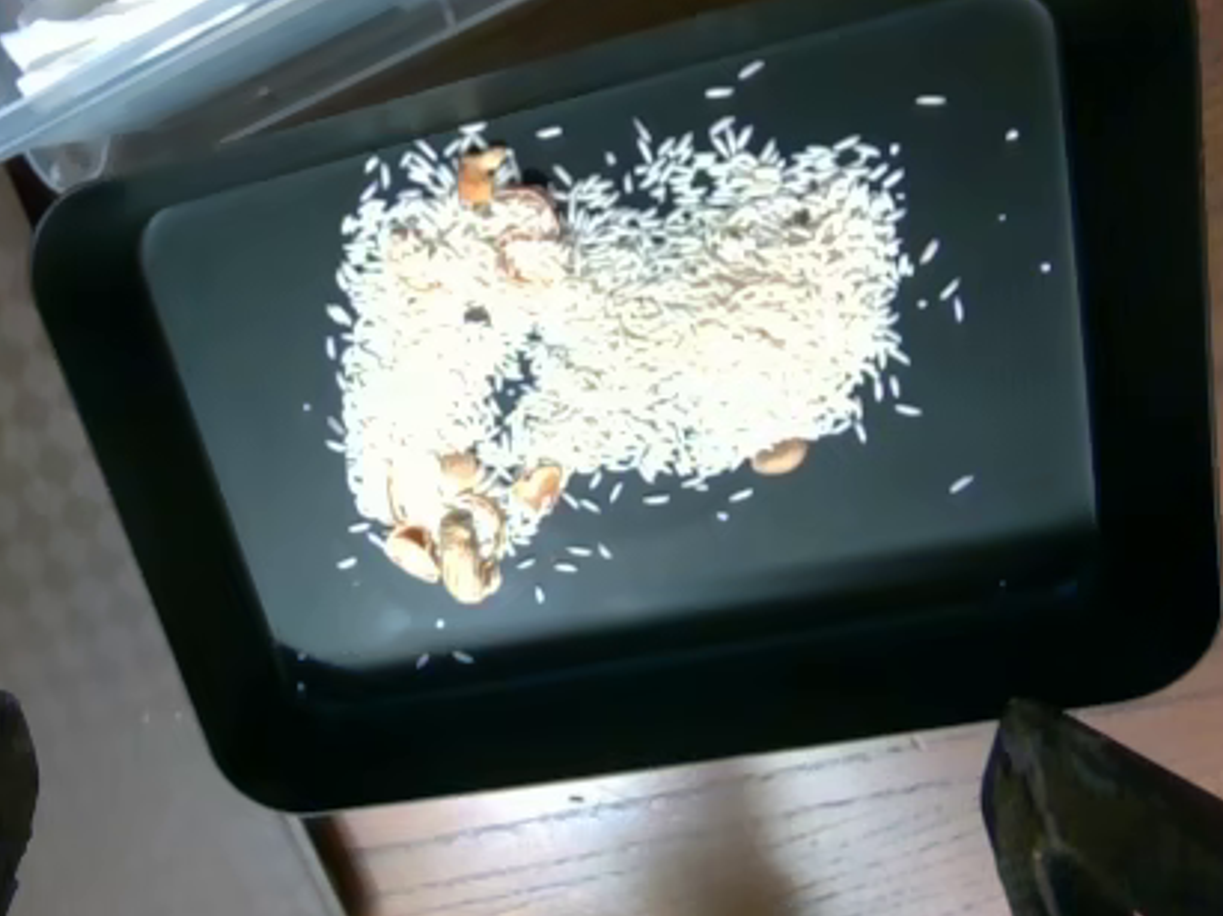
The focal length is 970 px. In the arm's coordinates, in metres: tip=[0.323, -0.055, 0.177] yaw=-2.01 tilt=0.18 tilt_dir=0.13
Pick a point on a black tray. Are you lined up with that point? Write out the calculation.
Black tray: at (885, 605)
Spot straight below the gripper: (565, 373)
Offset right in the image ≈ 0.096 m
Offset up in the image ≈ -0.069 m
Image right, in the arm's axes = (cos(yaw), sin(yaw)) = (cos(-2.01), sin(-2.01)) = (-0.425, -0.905)
Image up, in the arm's axes = (-sin(yaw), cos(yaw)) = (0.905, -0.425)
Move = offset right × image right + offset up × image up = 0.096 × (-0.425, -0.905) + (-0.069) × (0.905, -0.425) = (-0.103, -0.058) m
Target = tip + move = (0.323, -0.055) + (-0.103, -0.058) = (0.220, -0.113) m
Length of the move = √((-0.103)² + (-0.058)²) = 0.118 m
Lined up (within 0.02 m)? 0.118 ≥ 0.02, so no
